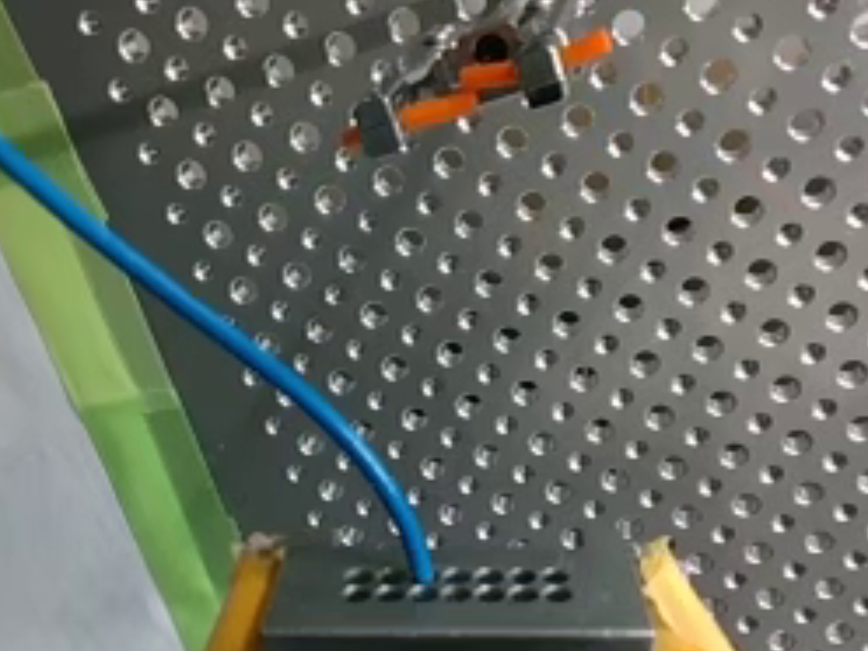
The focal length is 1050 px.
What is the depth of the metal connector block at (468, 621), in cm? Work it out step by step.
True size ≈ 3.9 cm
Endpoints: (267, 624), (645, 620)
Size in the image = √((645 − 267)² + (624 − 620)²) = 378 px
Depth = focal length × true size ÷ size in the image = 1050 × 3.9 ÷ 378 = 10.8 cm
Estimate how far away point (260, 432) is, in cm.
37.6
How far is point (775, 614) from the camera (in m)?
0.380
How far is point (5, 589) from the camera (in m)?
0.445
